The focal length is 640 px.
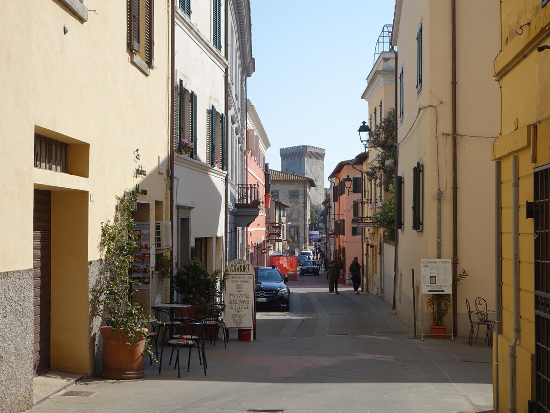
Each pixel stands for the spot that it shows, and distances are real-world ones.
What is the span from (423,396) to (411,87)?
10.7 metres

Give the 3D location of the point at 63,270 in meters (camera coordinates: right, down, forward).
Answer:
(-2.67, 0.81, 8.14)

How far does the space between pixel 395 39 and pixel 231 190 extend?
777 cm

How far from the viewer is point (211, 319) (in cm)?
1188

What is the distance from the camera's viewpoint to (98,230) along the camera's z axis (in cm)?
847

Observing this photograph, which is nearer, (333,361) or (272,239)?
(333,361)

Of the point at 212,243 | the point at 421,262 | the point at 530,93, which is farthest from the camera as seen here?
the point at 212,243

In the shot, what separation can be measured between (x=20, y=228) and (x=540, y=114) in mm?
4897

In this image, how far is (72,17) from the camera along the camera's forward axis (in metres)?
7.51

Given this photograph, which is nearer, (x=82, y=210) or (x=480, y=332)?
(x=82, y=210)

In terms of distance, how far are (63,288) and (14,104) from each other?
9.51 feet

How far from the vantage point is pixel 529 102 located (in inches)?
234

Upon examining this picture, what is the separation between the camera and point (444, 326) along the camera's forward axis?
1322 cm

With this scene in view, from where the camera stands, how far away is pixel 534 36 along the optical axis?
564 centimetres

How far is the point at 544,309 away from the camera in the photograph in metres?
5.53

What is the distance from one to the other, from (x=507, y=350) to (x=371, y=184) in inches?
1017

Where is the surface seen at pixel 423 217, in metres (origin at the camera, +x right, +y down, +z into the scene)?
(3.29, 0.23, 14.22)

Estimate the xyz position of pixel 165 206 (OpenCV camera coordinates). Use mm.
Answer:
(-2155, 5, 12624)

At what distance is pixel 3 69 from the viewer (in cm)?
583

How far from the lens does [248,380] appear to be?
27.6ft

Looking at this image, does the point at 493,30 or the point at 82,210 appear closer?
the point at 82,210

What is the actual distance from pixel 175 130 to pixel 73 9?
608 centimetres

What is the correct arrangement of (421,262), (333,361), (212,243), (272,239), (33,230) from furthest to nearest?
(272,239) → (212,243) → (421,262) → (333,361) → (33,230)
